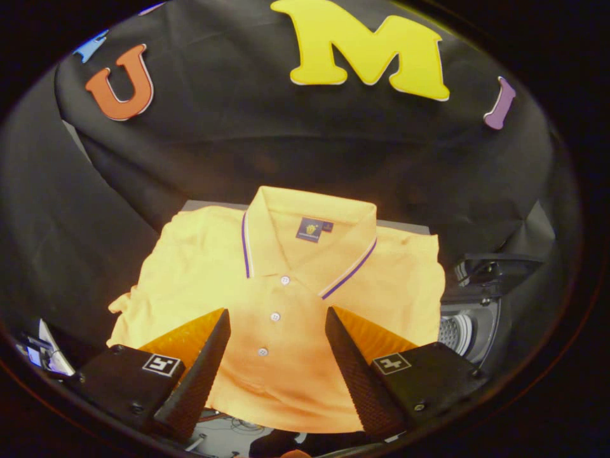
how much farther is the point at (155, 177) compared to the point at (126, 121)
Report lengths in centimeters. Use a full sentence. With the point at (126, 121) set to zero depth, the point at (155, 177) sits at 22.8 centimeters.
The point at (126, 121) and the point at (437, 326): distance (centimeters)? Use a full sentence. Measured point to point, the point at (126, 121) and the point at (437, 326) are 86.5 centimeters apart.
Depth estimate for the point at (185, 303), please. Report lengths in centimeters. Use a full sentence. The distance from the camera to the point at (185, 303) is 19.3 centimeters.
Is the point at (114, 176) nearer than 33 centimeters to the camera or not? No.
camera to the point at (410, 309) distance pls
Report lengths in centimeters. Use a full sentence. The range from the camera to the point at (410, 309) is 19.0 centimeters.
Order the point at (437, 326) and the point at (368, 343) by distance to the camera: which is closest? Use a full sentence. Of the point at (368, 343) and the point at (437, 326), the one nearer the lens is the point at (368, 343).
